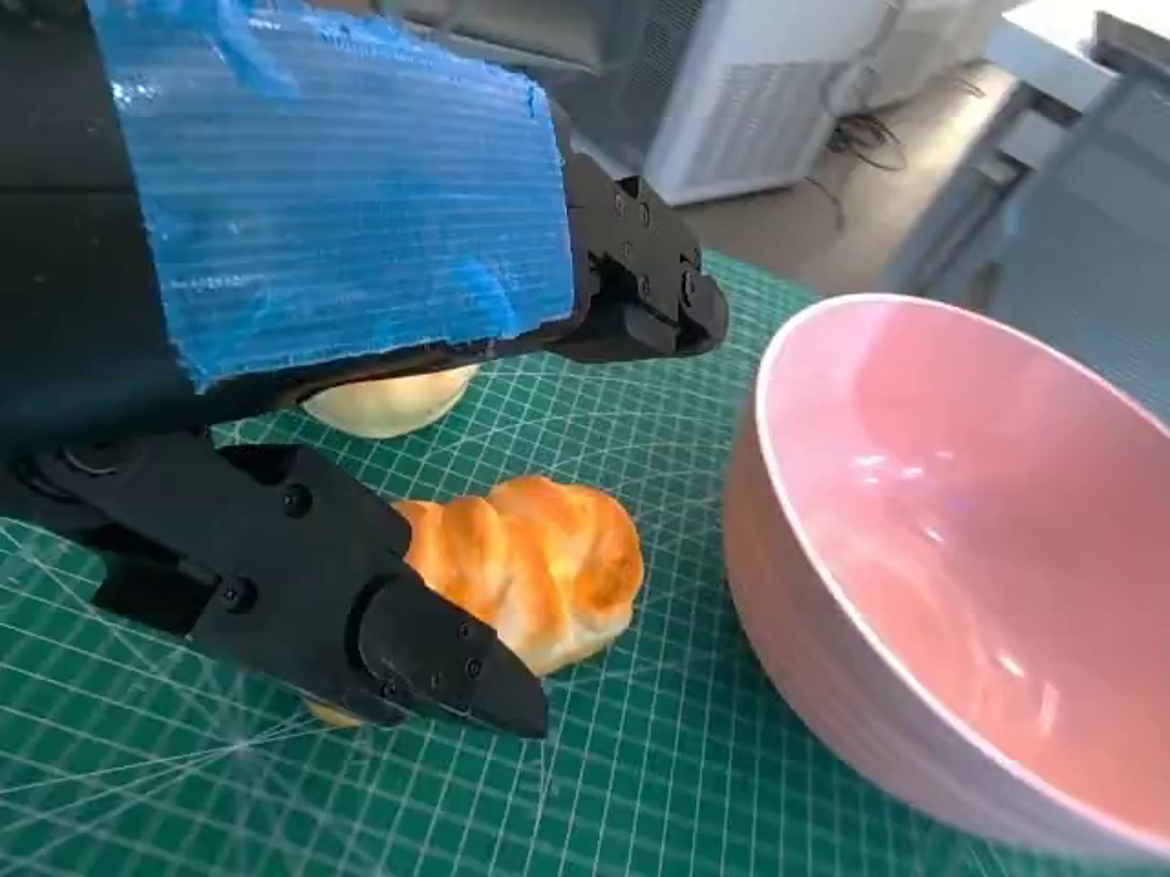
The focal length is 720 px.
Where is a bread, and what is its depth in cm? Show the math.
Location: (532, 565)
Opposite edges: (508, 480), (548, 674)
Size in the image = sqrt((548 - 508)**2 + (674 - 480)**2) = 198 px
Actual size ~ 6.3 cm
Distance from the camera = focal length * actual size / size in the image = 720 * 6.3 / 198 = 22.9 cm
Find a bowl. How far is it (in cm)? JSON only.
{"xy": [951, 569], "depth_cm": 29.3}
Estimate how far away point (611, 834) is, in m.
0.21
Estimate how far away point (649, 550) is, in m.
0.28
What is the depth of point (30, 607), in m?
0.20
